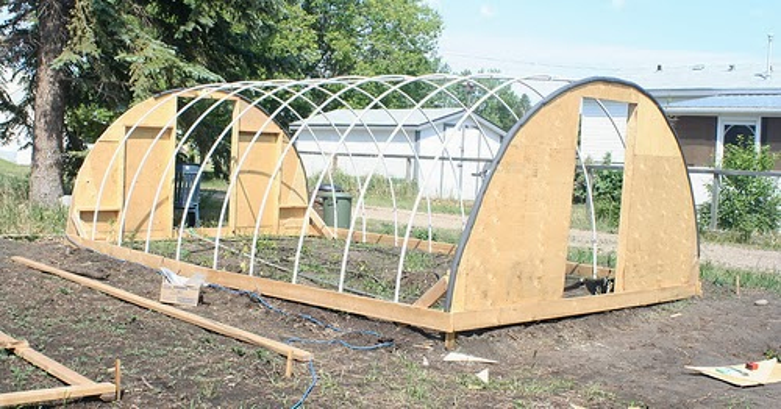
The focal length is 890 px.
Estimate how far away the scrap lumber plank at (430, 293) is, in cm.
814.8
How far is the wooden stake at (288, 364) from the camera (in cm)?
648.8
